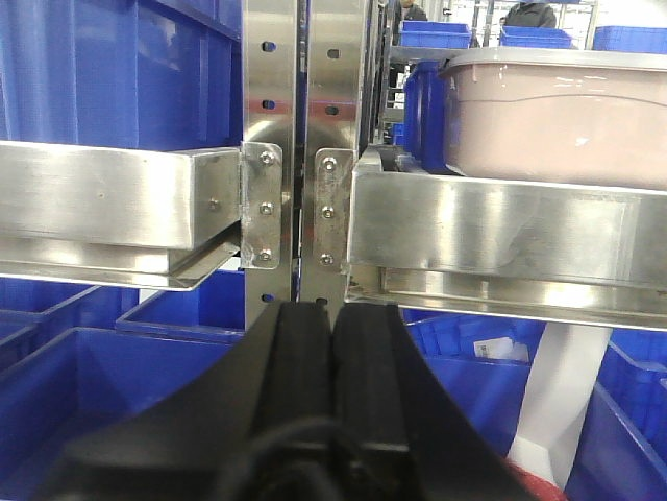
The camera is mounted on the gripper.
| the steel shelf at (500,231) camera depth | 0.35 metres |
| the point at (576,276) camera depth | 0.35 metres |
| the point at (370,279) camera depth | 0.48 metres |
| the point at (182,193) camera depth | 0.35 metres |
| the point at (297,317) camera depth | 0.11 metres |
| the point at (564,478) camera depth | 0.89 metres |
